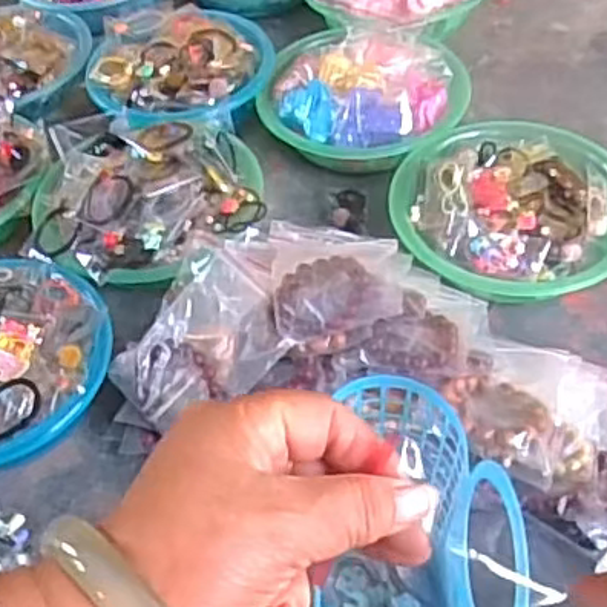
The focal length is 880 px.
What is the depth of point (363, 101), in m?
0.972
